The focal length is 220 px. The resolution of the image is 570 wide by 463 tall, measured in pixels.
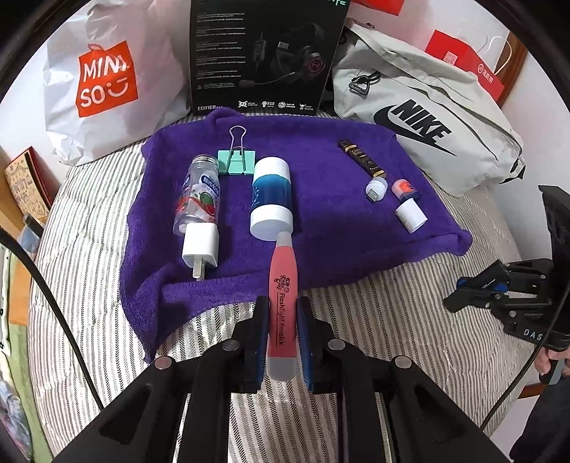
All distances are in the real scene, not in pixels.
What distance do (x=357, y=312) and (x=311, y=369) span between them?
125 millimetres

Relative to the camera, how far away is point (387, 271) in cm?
20.5

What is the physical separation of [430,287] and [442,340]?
0.211 ft

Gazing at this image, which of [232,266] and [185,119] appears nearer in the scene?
[232,266]

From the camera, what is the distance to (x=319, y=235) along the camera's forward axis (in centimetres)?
20.7

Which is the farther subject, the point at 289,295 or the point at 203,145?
the point at 203,145

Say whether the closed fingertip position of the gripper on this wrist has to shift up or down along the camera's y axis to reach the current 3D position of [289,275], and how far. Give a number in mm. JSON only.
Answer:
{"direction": "up", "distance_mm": 19}

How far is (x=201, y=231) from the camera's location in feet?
0.530

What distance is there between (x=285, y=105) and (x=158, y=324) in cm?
34.9

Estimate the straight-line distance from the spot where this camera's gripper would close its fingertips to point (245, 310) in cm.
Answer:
5.2

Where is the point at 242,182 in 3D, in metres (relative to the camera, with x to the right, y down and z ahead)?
(-0.042, -0.069, 0.224)

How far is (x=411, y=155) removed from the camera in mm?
292

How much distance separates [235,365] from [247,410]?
9.9 centimetres

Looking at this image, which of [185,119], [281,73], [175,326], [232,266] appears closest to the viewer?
[175,326]

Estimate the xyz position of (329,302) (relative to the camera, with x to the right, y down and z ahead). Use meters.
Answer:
(0.041, 0.048, 0.183)

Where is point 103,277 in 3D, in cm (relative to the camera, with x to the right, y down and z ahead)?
(-17.3, 2.9, 15.9)

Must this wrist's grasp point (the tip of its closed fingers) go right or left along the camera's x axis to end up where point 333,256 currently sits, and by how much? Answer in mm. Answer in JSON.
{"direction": "right", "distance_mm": 48}

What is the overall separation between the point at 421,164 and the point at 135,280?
1.332ft

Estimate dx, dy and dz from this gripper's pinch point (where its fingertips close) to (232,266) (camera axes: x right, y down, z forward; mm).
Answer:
(-41, -19, 49)

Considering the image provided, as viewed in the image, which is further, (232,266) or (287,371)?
(232,266)

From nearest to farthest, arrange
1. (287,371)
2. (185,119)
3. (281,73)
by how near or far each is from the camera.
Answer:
(287,371), (281,73), (185,119)

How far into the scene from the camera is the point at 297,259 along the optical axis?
0.629ft

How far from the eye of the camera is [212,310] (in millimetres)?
165

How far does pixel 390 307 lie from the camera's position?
0.187 meters

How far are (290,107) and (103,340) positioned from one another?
1.310 ft

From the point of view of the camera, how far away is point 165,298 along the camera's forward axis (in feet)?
0.425

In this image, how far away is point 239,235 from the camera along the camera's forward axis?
195mm
